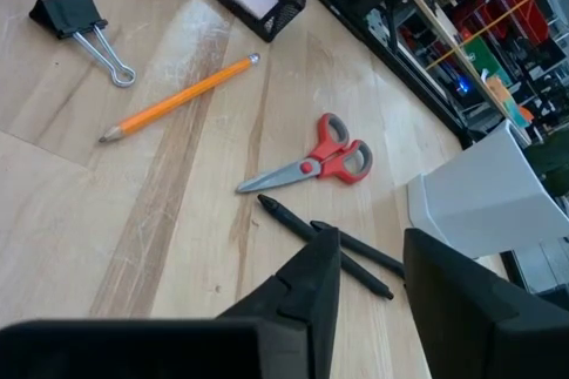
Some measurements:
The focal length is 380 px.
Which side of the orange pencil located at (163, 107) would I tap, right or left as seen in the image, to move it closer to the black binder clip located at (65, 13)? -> Right.
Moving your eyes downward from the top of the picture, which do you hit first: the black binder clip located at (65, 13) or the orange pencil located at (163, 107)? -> The black binder clip.
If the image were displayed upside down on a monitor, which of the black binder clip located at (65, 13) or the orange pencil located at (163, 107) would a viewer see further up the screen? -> The orange pencil.
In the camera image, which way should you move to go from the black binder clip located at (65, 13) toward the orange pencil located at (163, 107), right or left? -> Right.
